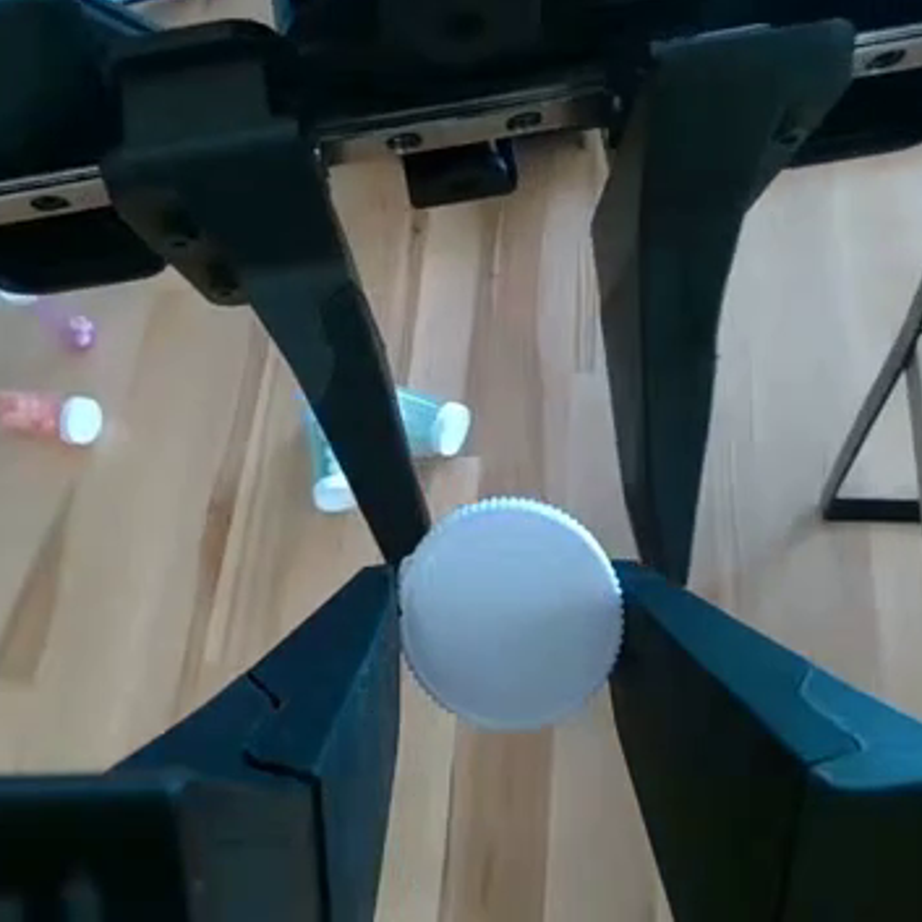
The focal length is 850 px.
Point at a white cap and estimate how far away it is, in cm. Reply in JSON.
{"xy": [510, 604], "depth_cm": 9.9}
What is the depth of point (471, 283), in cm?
47.8
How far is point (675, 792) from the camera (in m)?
0.082
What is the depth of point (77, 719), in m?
0.422
